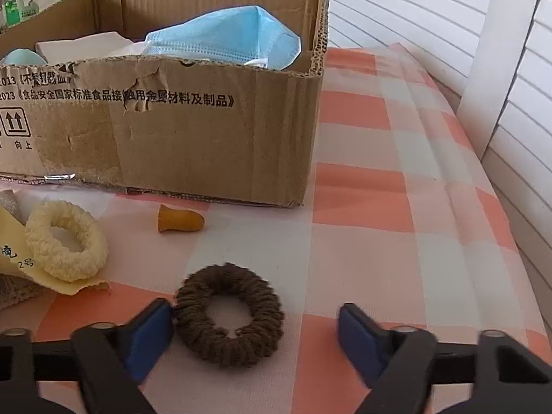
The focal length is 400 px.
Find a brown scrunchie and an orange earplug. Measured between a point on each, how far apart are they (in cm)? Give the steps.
Brown scrunchie: at (256, 341), depth ≈ 14.6 cm
Orange earplug: at (172, 219), depth ≈ 19.8 cm
Offset across the image ≈ 6.2 cm
Depth offset = 19.8 − 14.6 = 5.2 cm
Total distance = √(offset across the image² + depth offset²) = √(6.2² + 5.2²) = 8.1 cm
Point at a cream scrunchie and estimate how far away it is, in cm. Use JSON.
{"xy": [52, 255], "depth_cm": 15.8}
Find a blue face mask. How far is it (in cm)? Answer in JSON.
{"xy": [238, 34], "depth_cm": 29.8}
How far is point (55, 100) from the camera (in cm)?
18.0
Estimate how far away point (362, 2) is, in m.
0.535
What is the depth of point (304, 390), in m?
0.140
